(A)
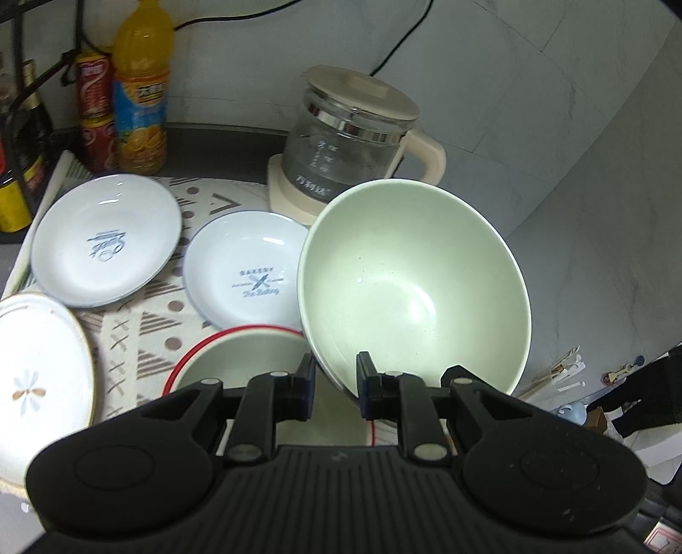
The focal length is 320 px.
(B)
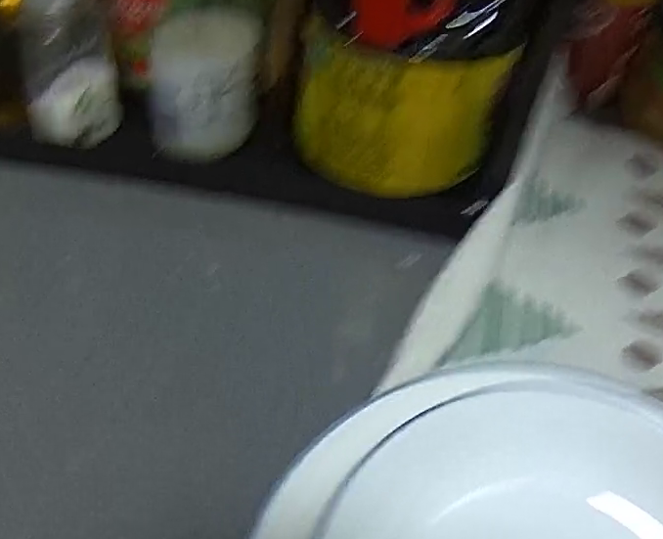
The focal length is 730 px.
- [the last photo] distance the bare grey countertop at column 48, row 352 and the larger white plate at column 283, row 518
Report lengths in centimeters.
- 15 cm
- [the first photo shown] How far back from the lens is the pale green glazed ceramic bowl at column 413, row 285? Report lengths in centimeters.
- 22 cm
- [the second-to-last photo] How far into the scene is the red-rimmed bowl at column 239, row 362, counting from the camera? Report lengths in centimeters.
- 24 cm
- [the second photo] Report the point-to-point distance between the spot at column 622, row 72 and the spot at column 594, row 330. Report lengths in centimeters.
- 19 cm
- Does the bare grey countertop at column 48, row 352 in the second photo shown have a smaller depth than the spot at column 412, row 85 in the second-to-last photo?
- Yes
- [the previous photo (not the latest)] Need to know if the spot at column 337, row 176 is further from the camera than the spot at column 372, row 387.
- Yes
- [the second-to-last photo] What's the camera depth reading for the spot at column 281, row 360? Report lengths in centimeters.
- 25 cm
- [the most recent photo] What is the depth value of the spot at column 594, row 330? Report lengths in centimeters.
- 33 cm
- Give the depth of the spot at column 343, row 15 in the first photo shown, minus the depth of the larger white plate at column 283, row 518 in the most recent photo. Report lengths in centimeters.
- 10 cm
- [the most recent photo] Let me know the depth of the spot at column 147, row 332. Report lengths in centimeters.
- 32 cm
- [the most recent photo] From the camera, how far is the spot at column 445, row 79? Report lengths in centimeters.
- 30 cm
